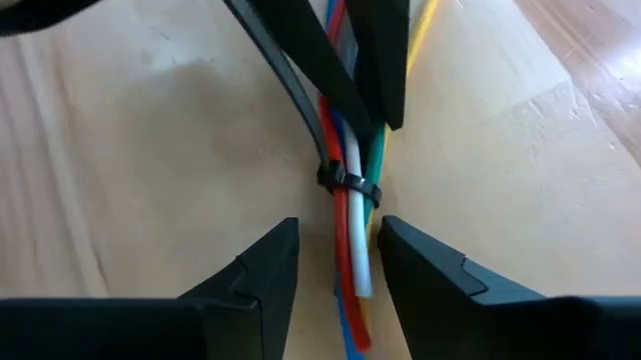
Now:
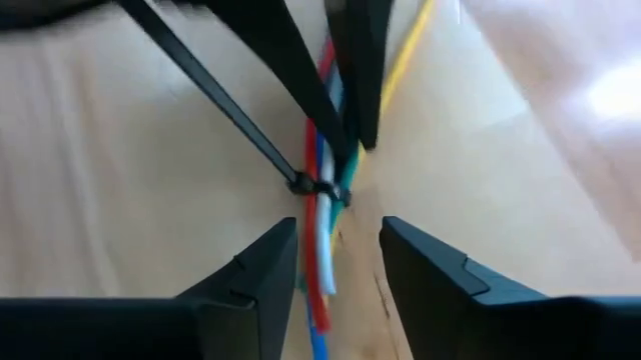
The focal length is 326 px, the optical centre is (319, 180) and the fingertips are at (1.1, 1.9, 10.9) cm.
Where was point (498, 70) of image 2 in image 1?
[531, 33]
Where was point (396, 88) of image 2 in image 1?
[418, 53]
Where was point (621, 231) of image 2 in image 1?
out of view
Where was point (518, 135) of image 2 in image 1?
[560, 110]
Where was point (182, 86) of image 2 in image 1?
[178, 63]
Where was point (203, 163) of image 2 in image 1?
[205, 151]
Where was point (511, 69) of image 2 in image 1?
[546, 32]
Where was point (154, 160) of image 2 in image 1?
[148, 148]
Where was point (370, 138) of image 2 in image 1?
[397, 118]
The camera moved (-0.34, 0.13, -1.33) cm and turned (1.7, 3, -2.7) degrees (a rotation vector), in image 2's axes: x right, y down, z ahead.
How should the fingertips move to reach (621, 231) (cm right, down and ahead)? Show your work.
Match in image 1: out of view, so can't triangulate
Depth: about 11.5 cm
Right of the camera = (x - centre x) * depth / focal length = (621 - 319) * 11.5 / 326 = 10.7 cm
Down from the camera = (y - centre y) * depth / focal length = (231 - 180) * 11.5 / 326 = 1.8 cm
Offset = (right, down, depth) - fingertips = (10.7, 1.8, 11.5) - (1.1, 1.9, 10.9) = (9.6, -0.1, 0.6) cm
Would closing now pinch that exact spot? no
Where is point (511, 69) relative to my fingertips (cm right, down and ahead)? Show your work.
Match in image 1: (546, 32)
Lens distortion: small, but the parallax is too slight for a reliable depth
Depth: about 13.3 cm
Right of the camera = (x - centre x) * depth / focal length = (511 - 319) * 13.3 / 326 = 7.8 cm
Down from the camera = (y - centre y) * depth / focal length = (69 - 180) * 13.3 / 326 = -4.5 cm
Offset = (right, down, depth) - fingertips = (7.8, -4.5, 13.3) - (1.1, 1.9, 10.9) = (6.7, -6.4, 2.4) cm
Would closing now pinch that exact spot? no
